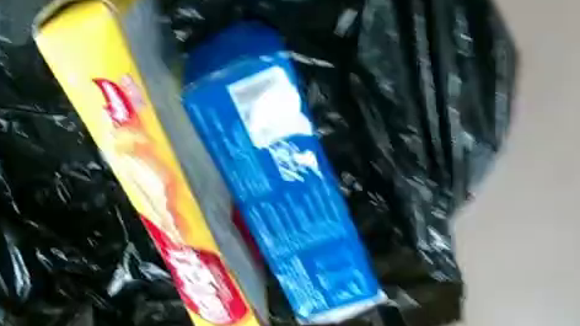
If a sheet were pulled sideways across the picture so it covered the yellow-orange pack at (107, 49) before the blue pack at (243, 105), which side would it come from, left or right?
Answer:
left
Suppose the yellow-orange pack at (107, 49) gets flicked horizontally so it leaves the picture as soon as possible. Does it go right or left?
Answer:
left
Turn the image a quarter turn anticlockwise: which of the blue pack at (243, 105) or the yellow-orange pack at (107, 49) is then nearer the left-hand edge?
Answer:
the yellow-orange pack
